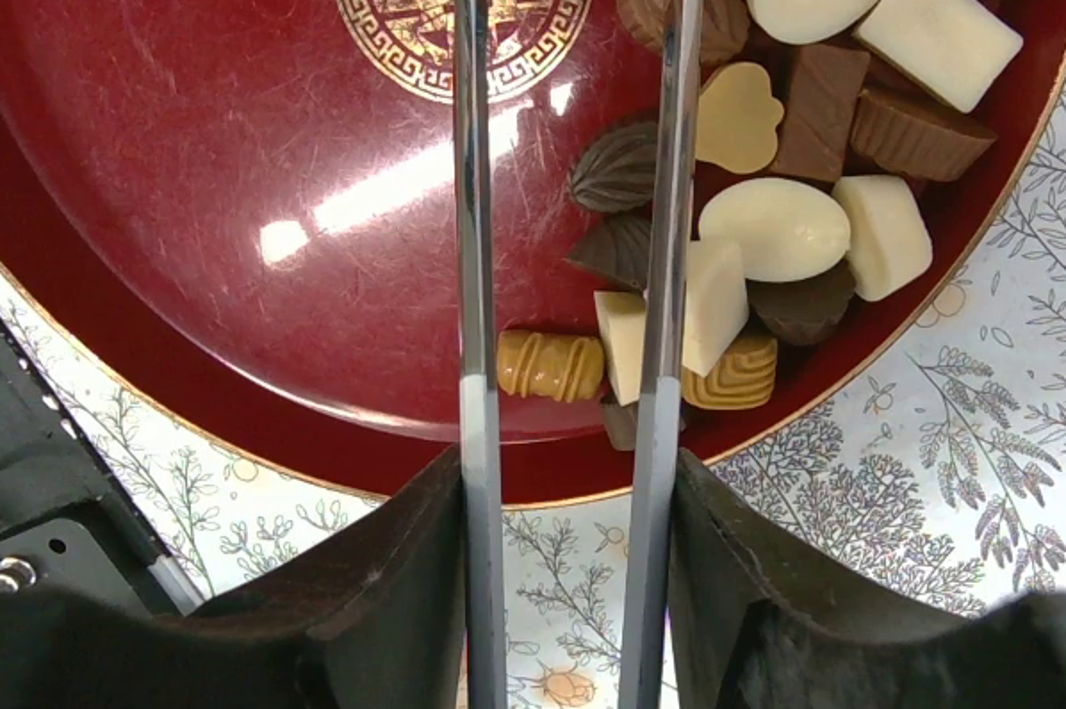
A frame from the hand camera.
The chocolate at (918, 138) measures 0.8 inches across.
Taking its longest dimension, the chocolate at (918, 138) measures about 1.3 inches.
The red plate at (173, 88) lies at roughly 8.5 inches from the camera.
